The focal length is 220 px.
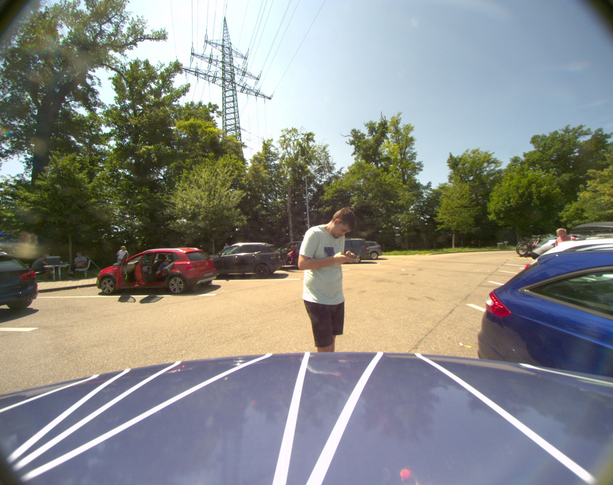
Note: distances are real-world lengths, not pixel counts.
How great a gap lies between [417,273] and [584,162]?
63825mm

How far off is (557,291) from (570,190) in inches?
2802

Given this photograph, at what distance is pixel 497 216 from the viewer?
25.9 meters

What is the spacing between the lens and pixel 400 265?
548 inches

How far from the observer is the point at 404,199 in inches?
1076

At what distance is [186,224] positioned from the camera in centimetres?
1790

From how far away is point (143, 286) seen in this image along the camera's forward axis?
651 centimetres

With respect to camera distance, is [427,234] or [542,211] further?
[427,234]

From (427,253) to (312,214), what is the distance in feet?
44.7

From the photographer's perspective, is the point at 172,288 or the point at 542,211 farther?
the point at 542,211

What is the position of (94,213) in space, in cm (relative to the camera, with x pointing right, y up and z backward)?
(-1210, 181, -1220)

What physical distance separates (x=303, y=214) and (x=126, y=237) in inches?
725

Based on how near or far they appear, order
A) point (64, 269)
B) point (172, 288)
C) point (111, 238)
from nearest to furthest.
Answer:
point (172, 288) → point (64, 269) → point (111, 238)

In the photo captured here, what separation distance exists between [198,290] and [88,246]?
19752mm

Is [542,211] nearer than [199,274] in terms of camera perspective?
No

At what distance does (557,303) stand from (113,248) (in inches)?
1040

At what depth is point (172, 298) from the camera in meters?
6.78

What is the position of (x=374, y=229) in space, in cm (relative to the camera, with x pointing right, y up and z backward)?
(883, 211, -2863)

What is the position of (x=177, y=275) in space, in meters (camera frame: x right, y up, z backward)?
(-4.11, -0.96, -6.79)

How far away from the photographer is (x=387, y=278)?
9.34 meters

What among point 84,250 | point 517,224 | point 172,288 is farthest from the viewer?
point 517,224

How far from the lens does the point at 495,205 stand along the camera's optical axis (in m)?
26.3

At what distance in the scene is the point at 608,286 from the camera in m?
1.26
